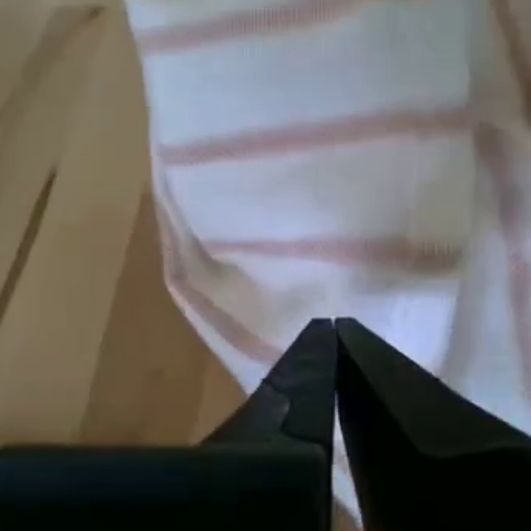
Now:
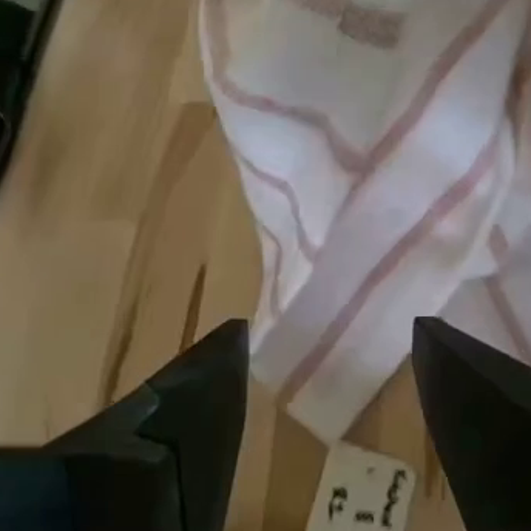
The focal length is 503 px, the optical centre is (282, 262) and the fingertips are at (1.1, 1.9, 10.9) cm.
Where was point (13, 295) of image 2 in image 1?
out of view
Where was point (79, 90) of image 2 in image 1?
out of view
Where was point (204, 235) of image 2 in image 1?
[62, 137]
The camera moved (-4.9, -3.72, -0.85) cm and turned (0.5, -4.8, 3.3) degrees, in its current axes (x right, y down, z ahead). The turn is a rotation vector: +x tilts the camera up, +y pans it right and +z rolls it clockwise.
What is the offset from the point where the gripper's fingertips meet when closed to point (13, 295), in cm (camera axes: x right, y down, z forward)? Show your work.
Match in image 1: out of view, so can't triangulate
Depth by eye ≈ 26.7 cm
Right of the camera = (x - centre x) · depth / focal length = (13 - 282) · 26.7 / 503 = -14.3 cm
Down from the camera = (y - centre y) · depth / focal length = (295 - 262) · 26.7 / 503 = 1.8 cm
From the fingertips = (right, down, depth) - fingertips = (-14.3, 1.8, 26.7) - (1.1, 1.9, 10.9) = (-15.4, -0.1, 15.8) cm
Between the fingers? no
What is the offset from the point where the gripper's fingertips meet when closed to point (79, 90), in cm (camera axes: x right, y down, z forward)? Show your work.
Match in image 1: out of view, so can't triangulate
Depth by eye ≈ 30.6 cm
Right of the camera ≈ -12.5 cm
Down from the camera ≈ -10.6 cm
From the fingertips = (right, down, depth) - fingertips = (-12.5, -10.6, 30.6) - (1.1, 1.9, 10.9) = (-13.6, -12.5, 19.7) cm
Between the fingers? no
